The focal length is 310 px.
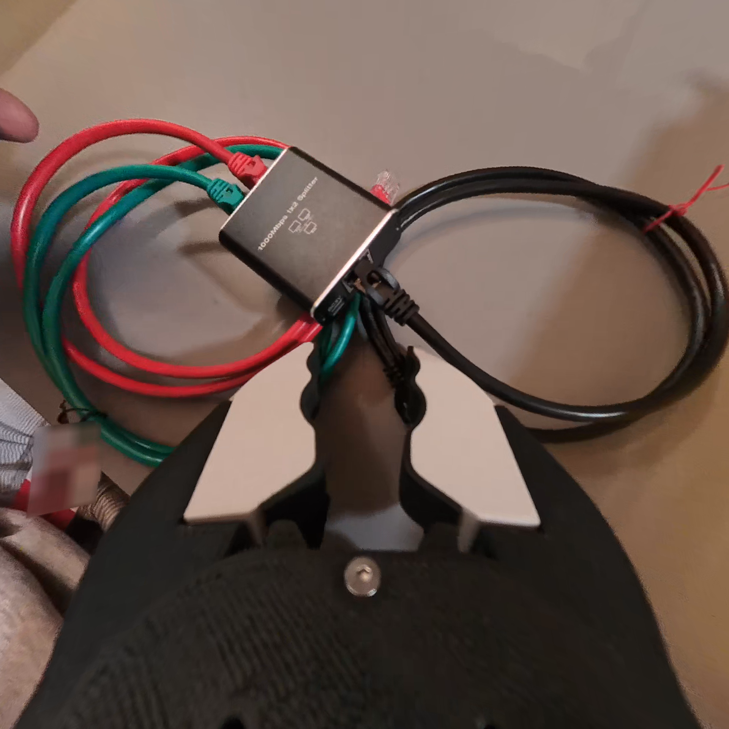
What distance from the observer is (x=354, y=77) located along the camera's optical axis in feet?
0.624

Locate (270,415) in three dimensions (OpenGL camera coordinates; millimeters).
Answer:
(-27, -15, -89)

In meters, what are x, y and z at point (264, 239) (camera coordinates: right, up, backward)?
(-0.043, 0.054, -0.132)

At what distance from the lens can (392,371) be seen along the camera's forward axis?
0.146 m

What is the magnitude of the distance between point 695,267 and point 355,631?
20.9 centimetres

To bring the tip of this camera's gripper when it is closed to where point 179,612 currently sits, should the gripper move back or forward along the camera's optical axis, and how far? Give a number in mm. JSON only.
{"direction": "back", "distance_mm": 100}

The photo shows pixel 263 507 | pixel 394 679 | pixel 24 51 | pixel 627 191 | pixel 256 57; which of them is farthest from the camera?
pixel 24 51

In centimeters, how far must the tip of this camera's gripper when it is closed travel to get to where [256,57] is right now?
21.3

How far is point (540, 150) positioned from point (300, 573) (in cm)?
22.0

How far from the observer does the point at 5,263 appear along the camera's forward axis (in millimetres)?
184

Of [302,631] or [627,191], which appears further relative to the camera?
[627,191]

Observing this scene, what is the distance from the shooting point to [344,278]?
124mm

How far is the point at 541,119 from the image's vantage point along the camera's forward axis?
17.1 cm

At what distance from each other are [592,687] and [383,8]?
1.042 ft

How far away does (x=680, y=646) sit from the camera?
11.7 centimetres

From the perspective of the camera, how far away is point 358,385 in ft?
0.494

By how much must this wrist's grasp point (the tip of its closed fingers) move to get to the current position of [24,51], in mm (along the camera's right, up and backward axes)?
(-246, 220, -76)

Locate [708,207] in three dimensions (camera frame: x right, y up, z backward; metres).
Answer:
(0.171, 0.078, -0.152)

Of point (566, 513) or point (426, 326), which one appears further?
point (426, 326)

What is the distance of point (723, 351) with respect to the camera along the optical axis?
0.131 metres

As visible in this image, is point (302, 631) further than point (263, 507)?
No

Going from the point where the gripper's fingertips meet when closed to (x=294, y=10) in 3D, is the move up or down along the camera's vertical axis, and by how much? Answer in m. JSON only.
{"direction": "up", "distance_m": 0.231}

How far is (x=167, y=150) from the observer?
0.191 meters

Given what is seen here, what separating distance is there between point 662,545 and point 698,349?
0.085 m

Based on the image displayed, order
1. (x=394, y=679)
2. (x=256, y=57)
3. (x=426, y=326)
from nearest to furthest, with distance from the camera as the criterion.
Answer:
(x=394, y=679) → (x=426, y=326) → (x=256, y=57)

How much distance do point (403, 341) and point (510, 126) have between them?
0.458 ft

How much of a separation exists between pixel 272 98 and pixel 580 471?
0.269 meters
